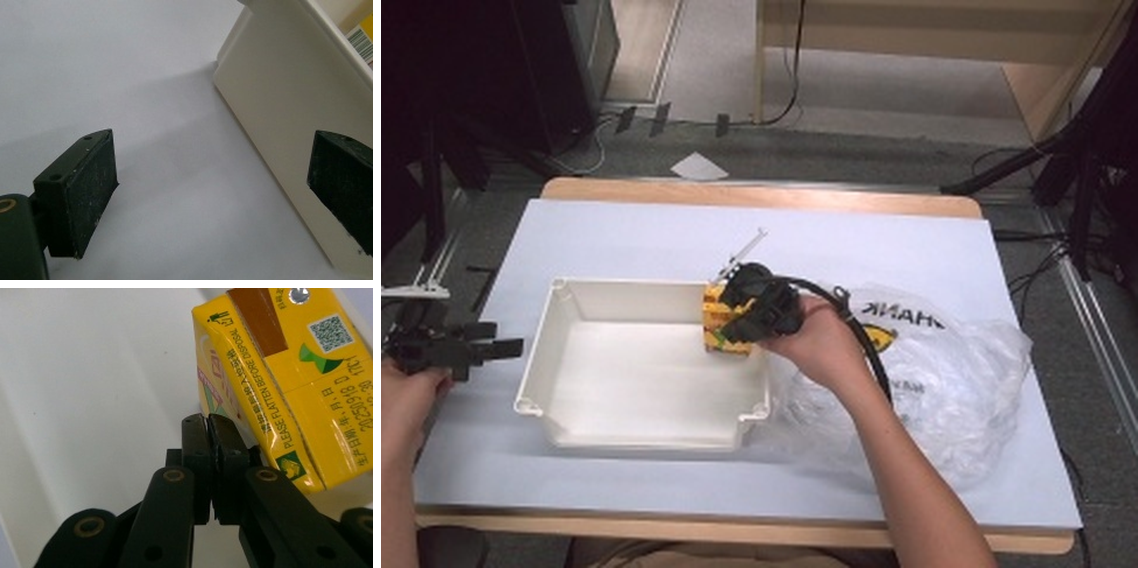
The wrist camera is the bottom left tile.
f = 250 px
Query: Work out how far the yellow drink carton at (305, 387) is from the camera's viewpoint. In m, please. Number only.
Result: 0.087
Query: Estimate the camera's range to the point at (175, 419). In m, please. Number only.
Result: 0.177
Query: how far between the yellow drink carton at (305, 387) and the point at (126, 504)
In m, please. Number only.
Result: 0.134
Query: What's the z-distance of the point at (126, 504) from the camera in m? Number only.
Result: 0.171
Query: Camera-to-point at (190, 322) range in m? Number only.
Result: 0.188
